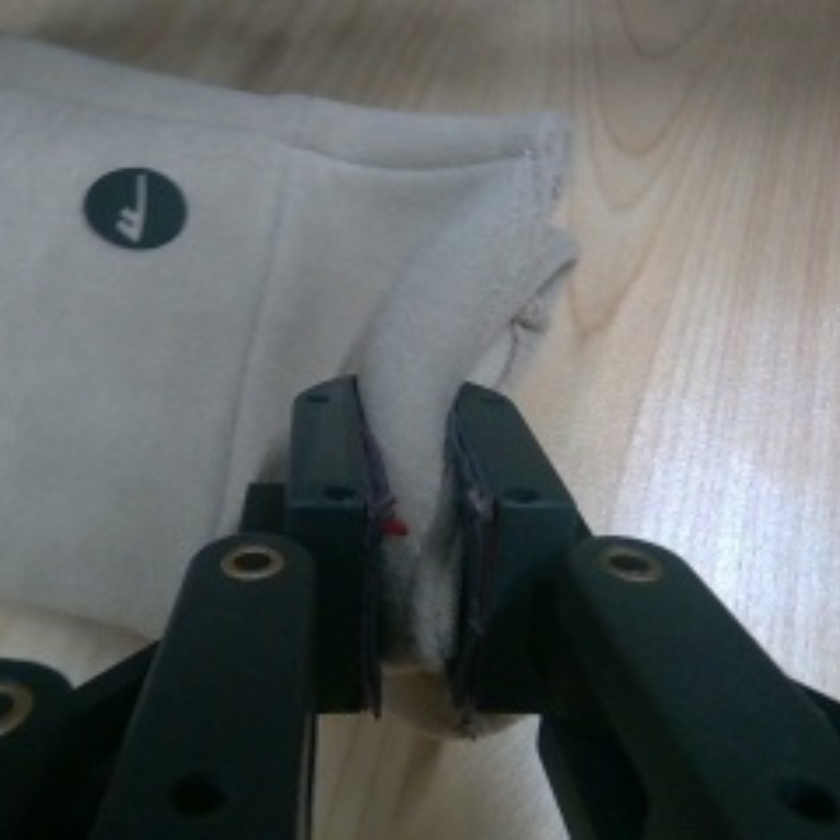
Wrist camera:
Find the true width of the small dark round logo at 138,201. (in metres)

0.019 metres

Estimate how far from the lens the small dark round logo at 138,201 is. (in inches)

5.7 inches

